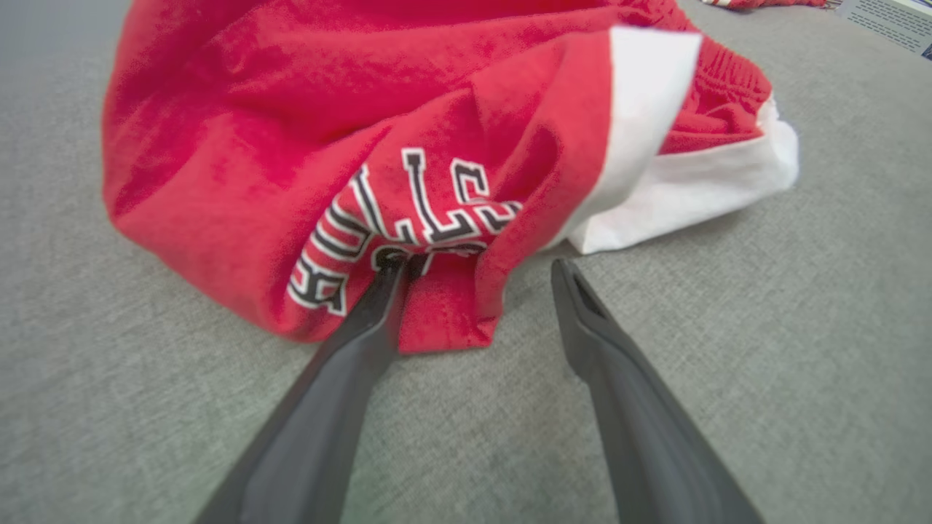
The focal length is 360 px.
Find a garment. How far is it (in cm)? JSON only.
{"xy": [496, 151], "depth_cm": 8.4}
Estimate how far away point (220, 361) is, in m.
0.088
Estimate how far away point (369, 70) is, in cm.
9.7
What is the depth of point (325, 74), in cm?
9.5
